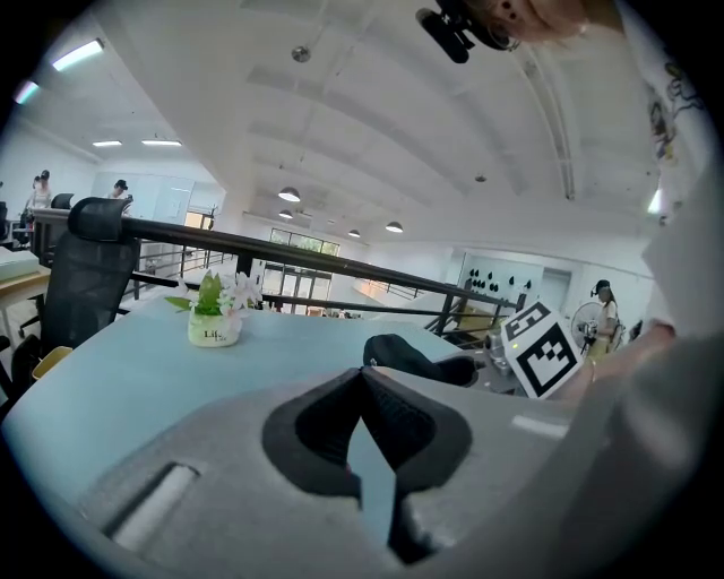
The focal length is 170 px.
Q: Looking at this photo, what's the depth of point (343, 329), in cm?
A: 66.4
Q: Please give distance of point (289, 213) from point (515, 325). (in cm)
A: 726.7
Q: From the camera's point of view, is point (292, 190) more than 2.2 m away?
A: Yes.
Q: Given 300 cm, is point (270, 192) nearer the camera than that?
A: No.
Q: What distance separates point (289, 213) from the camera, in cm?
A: 613.7
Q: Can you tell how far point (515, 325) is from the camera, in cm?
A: 15.4
